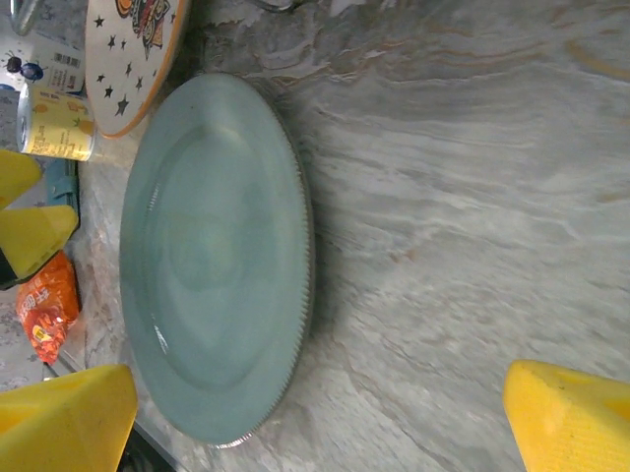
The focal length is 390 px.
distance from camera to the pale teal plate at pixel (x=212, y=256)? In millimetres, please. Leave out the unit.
255
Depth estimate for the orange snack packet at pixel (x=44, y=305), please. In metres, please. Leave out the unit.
0.447
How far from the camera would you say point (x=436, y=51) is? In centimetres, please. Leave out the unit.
15.0
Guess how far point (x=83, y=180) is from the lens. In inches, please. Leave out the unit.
18.4
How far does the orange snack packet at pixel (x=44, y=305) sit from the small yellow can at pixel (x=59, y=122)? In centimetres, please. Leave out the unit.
21.2
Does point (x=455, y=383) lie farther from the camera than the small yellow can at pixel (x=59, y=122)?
Nope.
